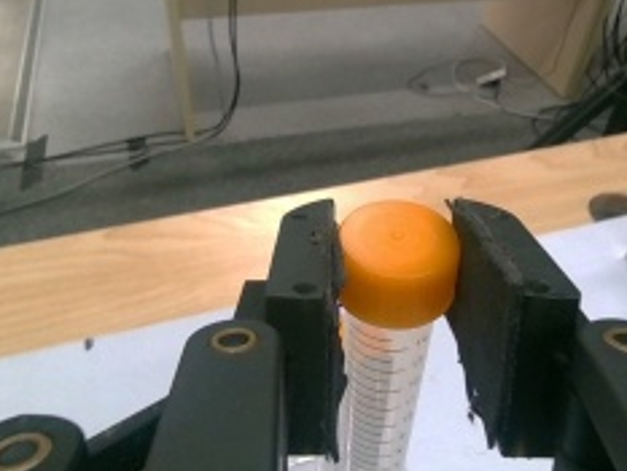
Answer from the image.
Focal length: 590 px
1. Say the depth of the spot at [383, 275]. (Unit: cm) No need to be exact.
about 9 cm
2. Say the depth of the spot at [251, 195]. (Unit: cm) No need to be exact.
about 144 cm
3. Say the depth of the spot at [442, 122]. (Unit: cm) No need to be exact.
about 171 cm
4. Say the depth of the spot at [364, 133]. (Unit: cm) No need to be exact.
about 166 cm
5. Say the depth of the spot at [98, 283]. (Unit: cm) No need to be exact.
about 34 cm
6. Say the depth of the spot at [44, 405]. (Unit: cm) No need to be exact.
about 26 cm
